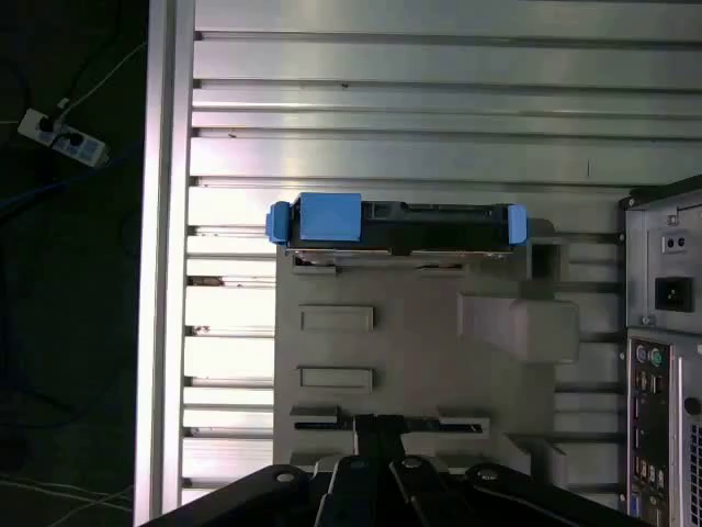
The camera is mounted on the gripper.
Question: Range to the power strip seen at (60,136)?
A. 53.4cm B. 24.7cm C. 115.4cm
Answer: C. 115.4cm

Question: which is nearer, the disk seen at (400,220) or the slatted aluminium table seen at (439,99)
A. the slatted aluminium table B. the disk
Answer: B. the disk

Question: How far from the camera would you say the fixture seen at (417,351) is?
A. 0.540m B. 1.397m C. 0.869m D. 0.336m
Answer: D. 0.336m

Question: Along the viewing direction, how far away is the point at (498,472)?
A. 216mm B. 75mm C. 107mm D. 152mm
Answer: C. 107mm

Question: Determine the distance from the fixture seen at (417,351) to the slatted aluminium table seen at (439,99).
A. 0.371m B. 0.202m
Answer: B. 0.202m

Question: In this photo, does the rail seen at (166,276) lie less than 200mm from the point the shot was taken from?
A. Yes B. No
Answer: B. No

